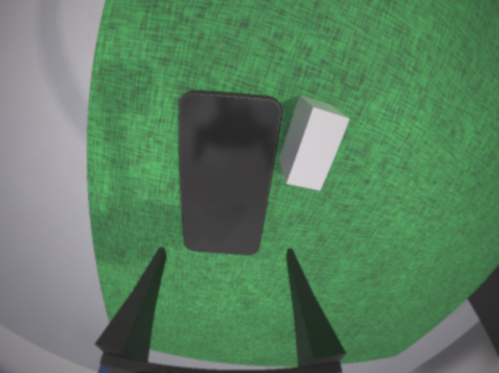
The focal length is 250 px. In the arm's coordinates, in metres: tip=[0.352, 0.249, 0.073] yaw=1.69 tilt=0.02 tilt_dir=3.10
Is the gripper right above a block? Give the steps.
Block: at (312, 143)
Spot straight below the gripper: (229, 194)
Gap right in the picture ≈ 0.050 m
Gap up in the picture ≈ 0.052 m
Picture right, in the arm's axes = (cos(yaw), sin(yaw)) = (cos(1.69), sin(1.69)) = (-0.119, 0.993)
Picture up, in the arm's axes = (-sin(yaw), cos(yaw)) = (-0.993, -0.119)
Move = gap right × picture right + gap up × picture up = 0.050 × (-0.119, 0.993) + 0.052 × (-0.993, -0.119) = (-0.058, 0.043) m
Goal = tip + move = (0.352, 0.249) + (-0.058, 0.043) = (0.294, 0.292) m
Length of the move = √((-0.058)² + 0.043²) = 0.072 m
Lined up (within 0.02 m)? 0.072 ≥ 0.02, so no
